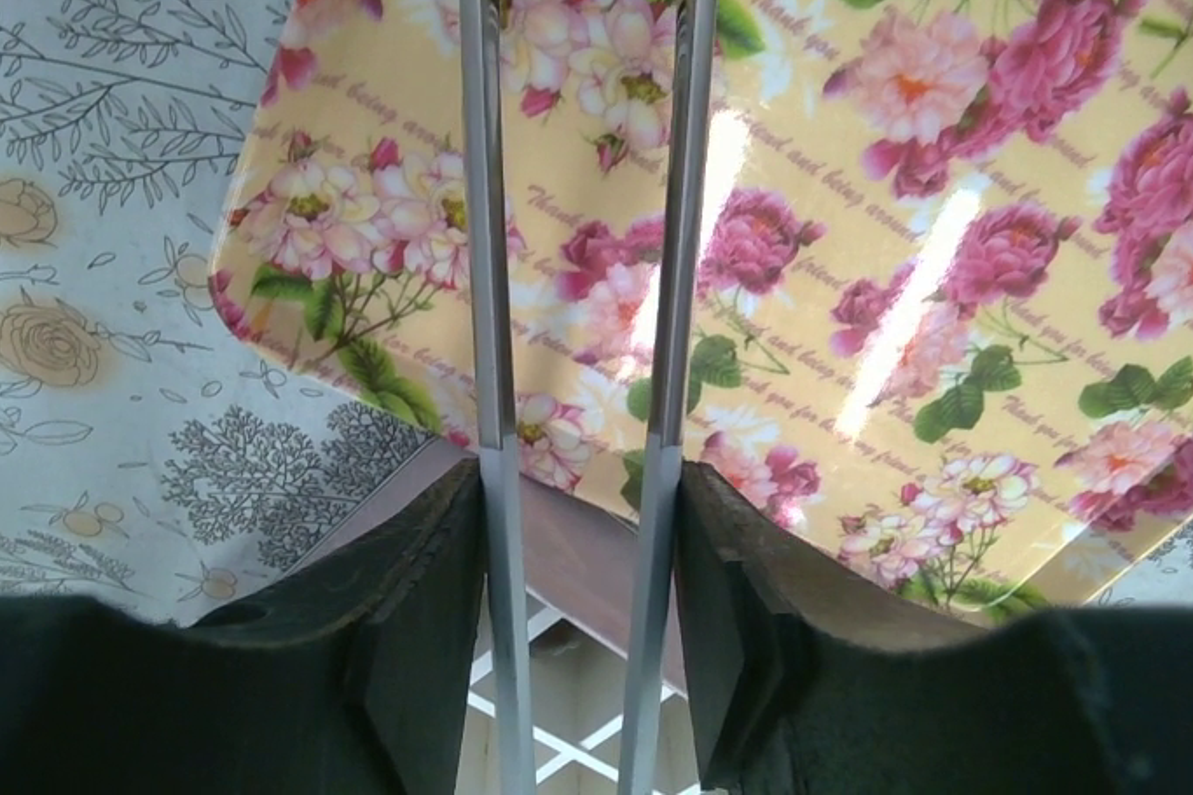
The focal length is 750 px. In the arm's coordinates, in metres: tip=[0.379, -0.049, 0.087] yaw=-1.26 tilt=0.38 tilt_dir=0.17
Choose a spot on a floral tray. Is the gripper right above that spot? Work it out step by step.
Floral tray: at (1012, 345)
Spot straight below the gripper: (575, 329)
Gap right in the image ≈ 0.127 m
Gap up in the image ≈ -0.006 m
Image right, in the arm's axes = (cos(yaw), sin(yaw)) = (cos(-1.26), sin(-1.26)) = (0.306, -0.952)
Image up, in the arm's axes = (-sin(yaw), cos(yaw)) = (0.952, 0.306)
Move = gap right × image right + gap up × image up = 0.127 × (0.306, -0.952) + (-0.006) × (0.952, 0.306) = (0.033, -0.123) m
Goal = tip + move = (0.379, -0.049) + (0.033, -0.123) = (0.412, -0.172) m
Length of the move = √(0.033² + (-0.123)²) = 0.127 m
Lined up (within 0.02 m)? 0.127 ≥ 0.02, so no
